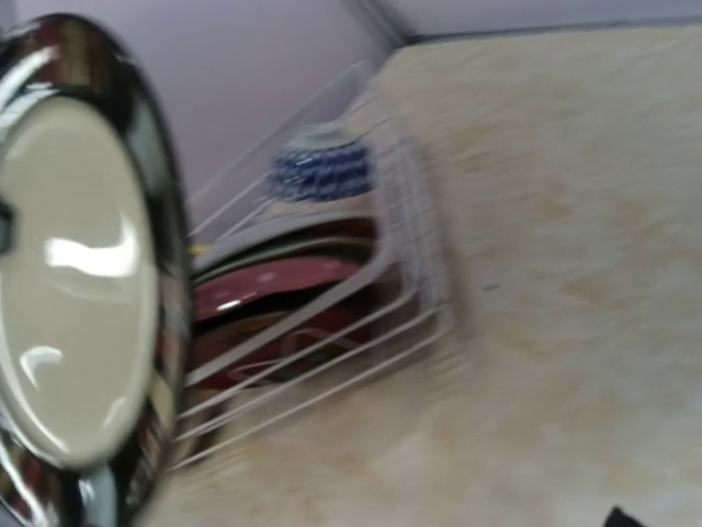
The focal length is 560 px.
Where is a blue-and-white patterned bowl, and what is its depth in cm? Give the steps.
Pixel: (323, 165)
Opposite edges: (273, 165), (369, 160)
Apparent size = √((369 − 273)² + (165 − 160)²) = 96 px
Real size ≈ 9.2 cm
Distance = focal length × real size / apparent size = 560 × 9.2 / 96 = 53.7 cm
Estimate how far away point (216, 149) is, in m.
0.782
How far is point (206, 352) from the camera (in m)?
0.383
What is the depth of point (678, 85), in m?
0.395
